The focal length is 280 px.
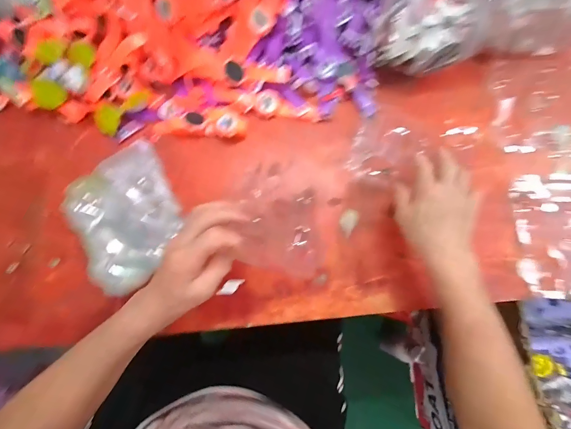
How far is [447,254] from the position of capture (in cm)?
31.0

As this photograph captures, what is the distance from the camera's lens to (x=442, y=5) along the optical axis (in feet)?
1.355

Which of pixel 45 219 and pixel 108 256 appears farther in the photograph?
pixel 45 219

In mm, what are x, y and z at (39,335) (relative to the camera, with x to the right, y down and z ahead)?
(-324, 160, 365)

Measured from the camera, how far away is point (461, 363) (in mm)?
307

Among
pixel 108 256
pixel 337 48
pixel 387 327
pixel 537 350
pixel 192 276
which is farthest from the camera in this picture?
pixel 387 327

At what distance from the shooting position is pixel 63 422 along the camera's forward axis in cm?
26.9

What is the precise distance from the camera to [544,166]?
0.429 meters

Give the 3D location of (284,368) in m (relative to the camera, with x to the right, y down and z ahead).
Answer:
(-0.003, 0.327, 0.595)

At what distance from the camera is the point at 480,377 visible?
290 millimetres

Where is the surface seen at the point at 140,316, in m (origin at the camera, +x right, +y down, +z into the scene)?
(-0.144, 0.101, 0.277)

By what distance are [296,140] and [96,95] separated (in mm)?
325

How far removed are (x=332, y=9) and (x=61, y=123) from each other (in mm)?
464

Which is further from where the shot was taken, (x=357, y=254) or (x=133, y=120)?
(x=133, y=120)

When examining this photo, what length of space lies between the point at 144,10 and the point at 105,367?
1.512 ft

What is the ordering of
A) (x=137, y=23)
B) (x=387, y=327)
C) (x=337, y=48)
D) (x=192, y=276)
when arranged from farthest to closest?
(x=387, y=327), (x=337, y=48), (x=137, y=23), (x=192, y=276)

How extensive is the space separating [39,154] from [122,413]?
1.427 ft

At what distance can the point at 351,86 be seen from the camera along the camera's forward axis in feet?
1.505

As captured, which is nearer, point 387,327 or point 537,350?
point 537,350

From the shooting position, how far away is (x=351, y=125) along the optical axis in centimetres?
43.8

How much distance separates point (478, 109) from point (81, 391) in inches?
25.02

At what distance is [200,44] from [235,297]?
38.3 centimetres

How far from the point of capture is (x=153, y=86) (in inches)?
18.07
